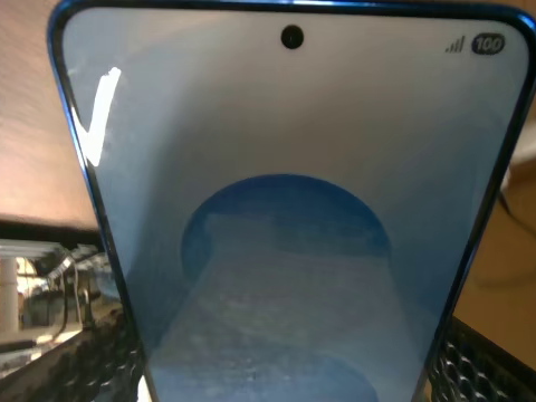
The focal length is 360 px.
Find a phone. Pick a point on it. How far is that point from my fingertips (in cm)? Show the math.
Where the fingertips would meet: pixel (289, 330), depth: about 9.5 cm
Phone: pixel (295, 127), depth: about 6.1 cm
Forward = object depth - fingertip depth = 6.1 - 9.5 = -3.4 cm
Right of the fingertips: about 0.1 cm
Down from the fingertips: about -4.6 cm
Distance = sqrt(forward^2 + right^2 + down^2) = sqrt((-3.4)^2 + 0.1^2 + (-4.6)^2) = 5.7 cm
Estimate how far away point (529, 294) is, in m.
0.732
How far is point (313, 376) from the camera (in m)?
0.093
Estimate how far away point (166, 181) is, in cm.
6.7
